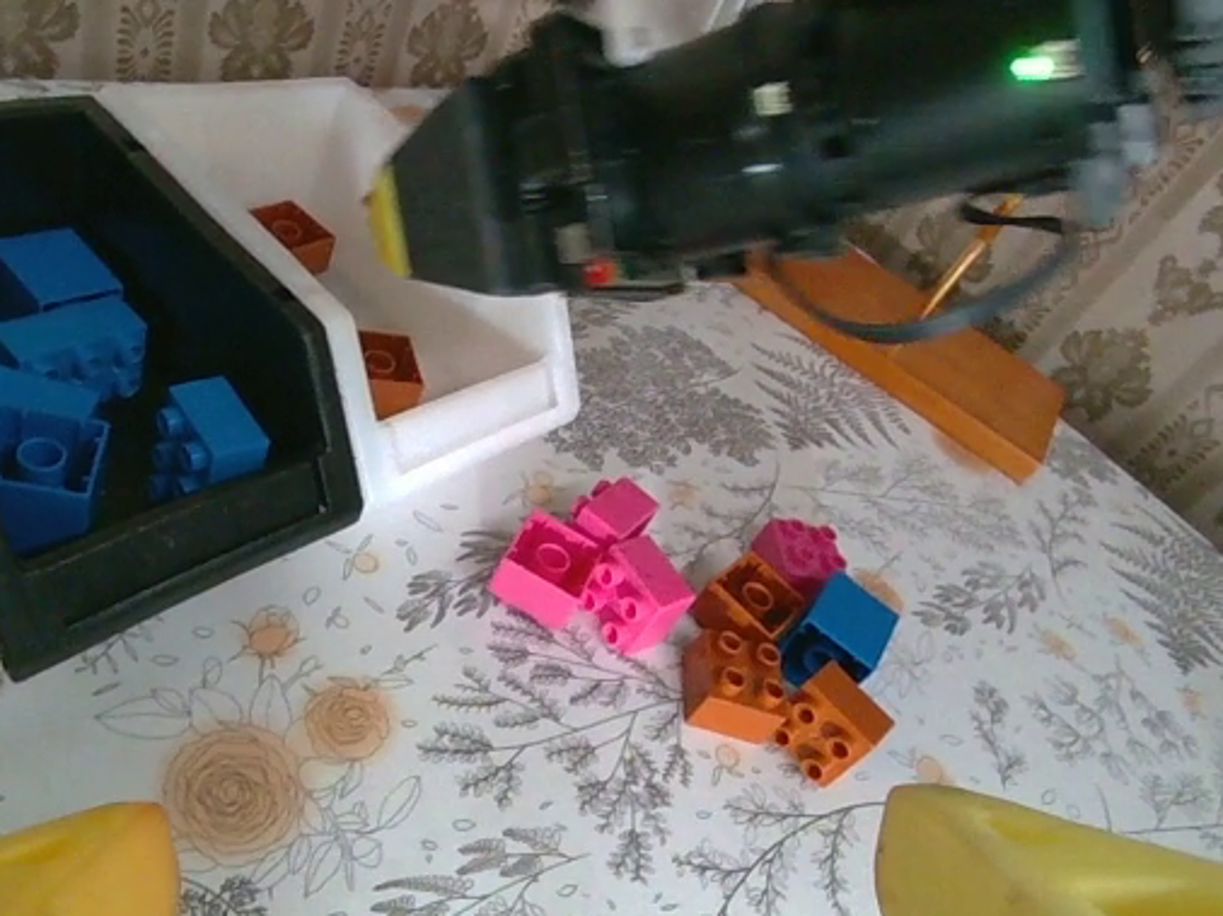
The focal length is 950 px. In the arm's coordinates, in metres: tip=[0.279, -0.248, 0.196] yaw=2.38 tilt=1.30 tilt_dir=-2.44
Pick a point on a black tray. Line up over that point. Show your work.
Black tray: at (189, 549)
Going straight down, the gripper lands: below the image
Offset right in the image ≈ -0.053 m
Offset up in the image ≈ 0.147 m
Image right, in the arm's axes = (cos(yaw), sin(yaw)) = (cos(2.38), sin(2.38)) = (-0.724, 0.690)
Image up, in the arm's axes = (-sin(yaw), cos(yaw)) = (-0.690, -0.724)
Move = offset right × image right + offset up × image up = -0.053 × (-0.724, 0.690) + 0.147 × (-0.690, -0.724) = (-0.063, -0.143) m
Goal = tip + move = (0.279, -0.248) + (-0.063, -0.143) = (0.216, -0.391) m
Distance to move = √((-0.063)² + (-0.143)²) = 0.156 m
Already lined up (within 0.02 m)? 0.156 ≥ 0.02, so no
